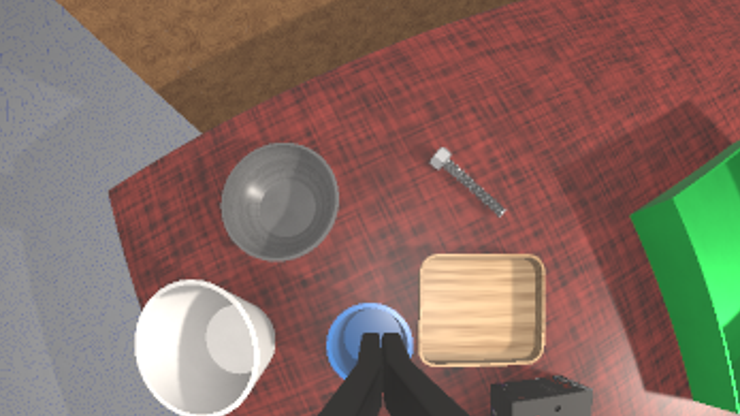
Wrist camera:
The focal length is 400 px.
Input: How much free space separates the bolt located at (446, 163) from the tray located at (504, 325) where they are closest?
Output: approximately 2.9 cm
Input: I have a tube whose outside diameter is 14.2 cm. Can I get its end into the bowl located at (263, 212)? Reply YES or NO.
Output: NO
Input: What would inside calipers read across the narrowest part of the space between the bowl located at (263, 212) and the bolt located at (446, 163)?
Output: approximately 7.5 cm
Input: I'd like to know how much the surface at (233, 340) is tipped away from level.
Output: approximately 0°
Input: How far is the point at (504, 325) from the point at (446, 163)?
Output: approximately 13.0 cm
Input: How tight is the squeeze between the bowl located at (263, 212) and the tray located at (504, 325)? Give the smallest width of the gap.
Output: approximately 6.8 cm
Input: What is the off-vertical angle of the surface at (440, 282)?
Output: approximately 90°
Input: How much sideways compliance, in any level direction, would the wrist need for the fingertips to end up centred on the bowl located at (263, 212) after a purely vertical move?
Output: approximately 11.9 cm
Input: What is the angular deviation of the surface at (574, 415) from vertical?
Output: approximately 90°
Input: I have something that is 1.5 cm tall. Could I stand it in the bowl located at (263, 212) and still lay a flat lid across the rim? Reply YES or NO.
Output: YES
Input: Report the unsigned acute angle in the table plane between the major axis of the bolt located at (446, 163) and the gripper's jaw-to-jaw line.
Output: approximately 44°
